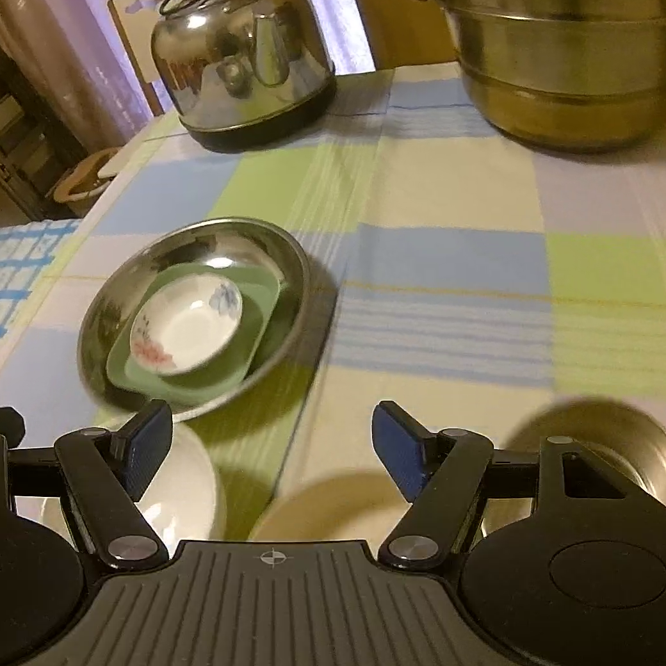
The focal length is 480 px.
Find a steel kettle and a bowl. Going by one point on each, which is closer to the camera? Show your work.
Steel kettle: pixel (239, 52), depth ≈ 50.4 cm
Bowl: pixel (186, 324), depth ≈ 41.4 cm
Comparison: 41.4 < 50.4
Closer to the camera: bowl
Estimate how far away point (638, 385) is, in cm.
23.9
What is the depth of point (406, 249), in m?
0.39
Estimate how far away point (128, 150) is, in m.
1.60
